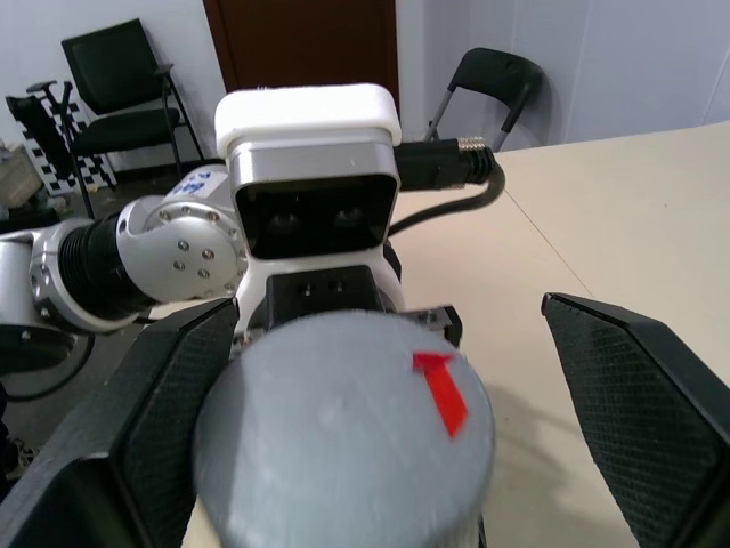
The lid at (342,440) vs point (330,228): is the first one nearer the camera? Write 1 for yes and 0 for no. 1
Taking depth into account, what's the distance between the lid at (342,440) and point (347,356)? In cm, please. My estimate is 1.6 cm.
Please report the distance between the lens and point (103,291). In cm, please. Point (103,291) sits about 23.5 cm away.
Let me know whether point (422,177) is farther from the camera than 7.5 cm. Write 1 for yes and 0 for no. 1
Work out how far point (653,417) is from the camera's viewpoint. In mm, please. Roughly 66 mm.
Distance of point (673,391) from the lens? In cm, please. Maybe 6.3 cm.
